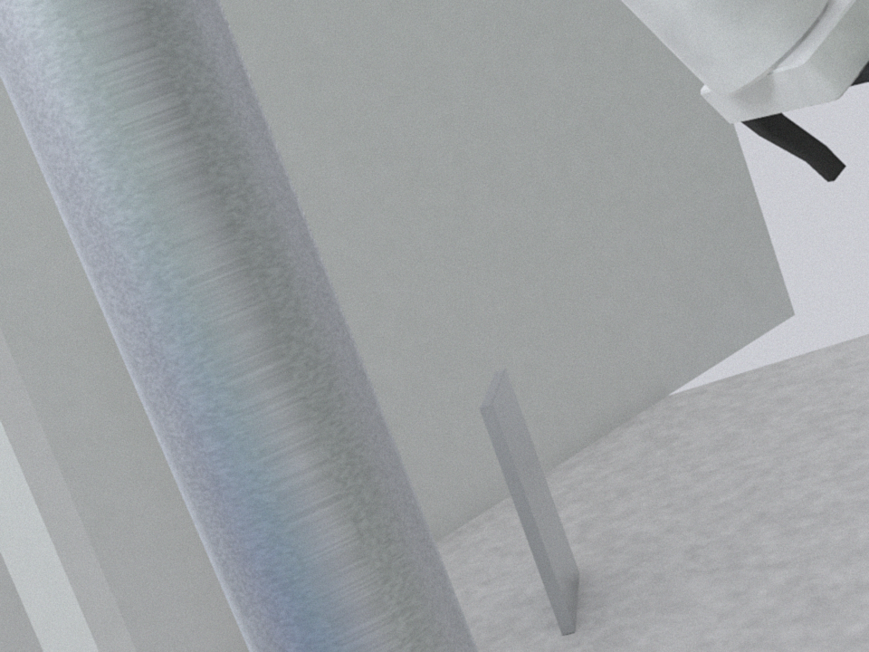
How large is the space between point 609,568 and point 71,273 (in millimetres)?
1689

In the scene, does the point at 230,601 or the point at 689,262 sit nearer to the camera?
the point at 230,601

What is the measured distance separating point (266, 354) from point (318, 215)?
3.523m

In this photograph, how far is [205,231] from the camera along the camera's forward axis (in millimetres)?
205

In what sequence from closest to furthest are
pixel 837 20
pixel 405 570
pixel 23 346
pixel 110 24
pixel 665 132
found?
1. pixel 110 24
2. pixel 405 570
3. pixel 837 20
4. pixel 23 346
5. pixel 665 132

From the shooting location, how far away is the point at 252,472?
0.211 metres

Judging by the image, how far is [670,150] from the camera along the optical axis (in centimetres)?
474.7

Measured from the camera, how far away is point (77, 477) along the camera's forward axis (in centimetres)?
314.8

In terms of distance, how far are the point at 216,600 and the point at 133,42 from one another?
3.316m

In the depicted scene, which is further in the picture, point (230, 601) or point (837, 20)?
point (837, 20)

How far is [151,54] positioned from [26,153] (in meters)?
3.173

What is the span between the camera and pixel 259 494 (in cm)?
21.2

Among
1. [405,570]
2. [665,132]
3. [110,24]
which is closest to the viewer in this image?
[110,24]

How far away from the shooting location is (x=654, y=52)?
4.750 metres

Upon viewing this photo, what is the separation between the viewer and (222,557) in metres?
0.221

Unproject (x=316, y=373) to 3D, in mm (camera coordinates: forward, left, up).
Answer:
(214, 22, -9)

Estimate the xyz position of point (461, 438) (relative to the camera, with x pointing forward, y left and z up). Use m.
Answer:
(3.947, -0.092, -0.387)

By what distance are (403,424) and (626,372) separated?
3.542 feet

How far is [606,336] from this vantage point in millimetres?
4413

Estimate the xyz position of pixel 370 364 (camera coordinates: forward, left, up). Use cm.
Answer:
(375.7, 20.8, -12.6)

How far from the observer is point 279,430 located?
0.692 feet

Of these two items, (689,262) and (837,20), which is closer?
(837,20)

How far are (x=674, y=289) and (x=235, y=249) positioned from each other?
180.45 inches
